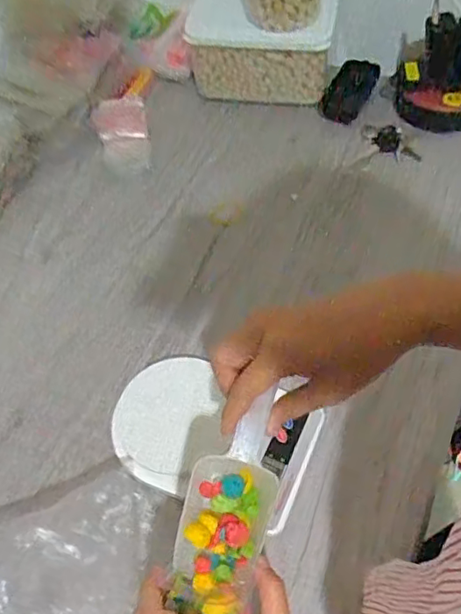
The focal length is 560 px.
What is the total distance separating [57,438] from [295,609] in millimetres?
273

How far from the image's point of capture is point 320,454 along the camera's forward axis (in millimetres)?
479

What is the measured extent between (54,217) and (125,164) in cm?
11.4

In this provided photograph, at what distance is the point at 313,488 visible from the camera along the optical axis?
47.3 cm

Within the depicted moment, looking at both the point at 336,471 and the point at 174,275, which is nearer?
the point at 336,471

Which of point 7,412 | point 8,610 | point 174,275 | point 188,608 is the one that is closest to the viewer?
point 188,608

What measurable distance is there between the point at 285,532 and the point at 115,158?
1.708ft

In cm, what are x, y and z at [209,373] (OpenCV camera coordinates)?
(-1.9, 6.3, 52.5)

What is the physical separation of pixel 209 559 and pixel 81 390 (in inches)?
11.18

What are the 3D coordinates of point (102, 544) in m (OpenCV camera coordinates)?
(-0.107, 0.197, 0.453)

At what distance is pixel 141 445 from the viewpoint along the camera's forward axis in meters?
0.495

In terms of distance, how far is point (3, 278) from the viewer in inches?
27.26

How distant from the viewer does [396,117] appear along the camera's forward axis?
0.764 metres

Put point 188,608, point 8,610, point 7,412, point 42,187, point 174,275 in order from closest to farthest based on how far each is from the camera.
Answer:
point 188,608, point 8,610, point 7,412, point 174,275, point 42,187

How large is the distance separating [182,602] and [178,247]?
1.426ft

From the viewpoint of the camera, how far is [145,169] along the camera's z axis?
753 millimetres

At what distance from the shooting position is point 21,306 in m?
0.652

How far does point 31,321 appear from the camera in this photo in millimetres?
628

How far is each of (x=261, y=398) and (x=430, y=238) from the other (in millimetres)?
554

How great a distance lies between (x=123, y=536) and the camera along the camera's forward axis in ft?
1.499

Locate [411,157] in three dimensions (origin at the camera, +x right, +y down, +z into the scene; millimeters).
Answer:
(230, -188, 733)

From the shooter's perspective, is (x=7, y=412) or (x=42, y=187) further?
(x=42, y=187)

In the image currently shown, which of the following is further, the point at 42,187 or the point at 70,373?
the point at 42,187
